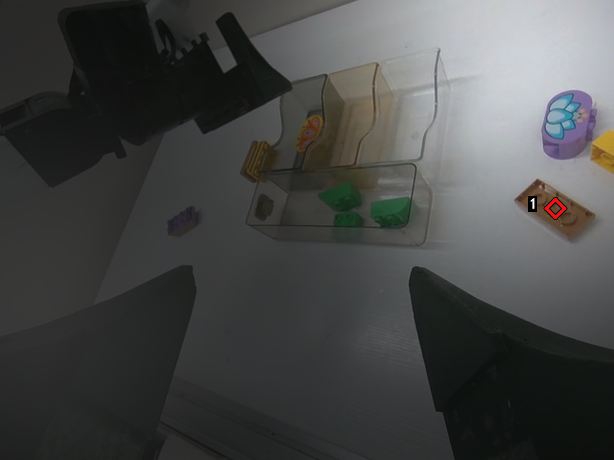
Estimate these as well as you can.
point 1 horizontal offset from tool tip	Right 0.240 meters
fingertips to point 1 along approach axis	0.171 meters
